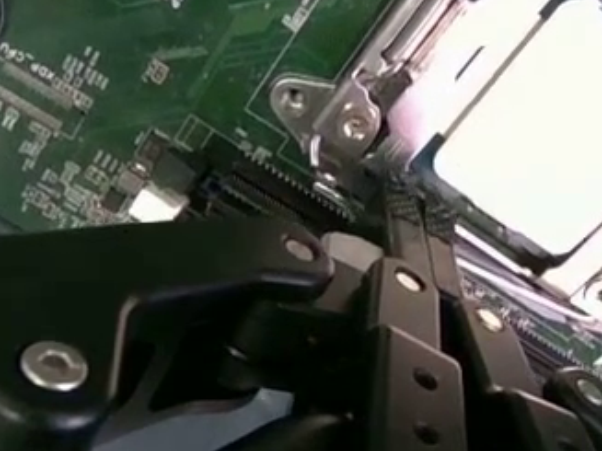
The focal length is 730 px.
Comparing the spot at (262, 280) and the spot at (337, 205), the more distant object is the spot at (337, 205).
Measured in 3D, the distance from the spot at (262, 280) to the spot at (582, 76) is three inches.
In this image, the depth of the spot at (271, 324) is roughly four inches.
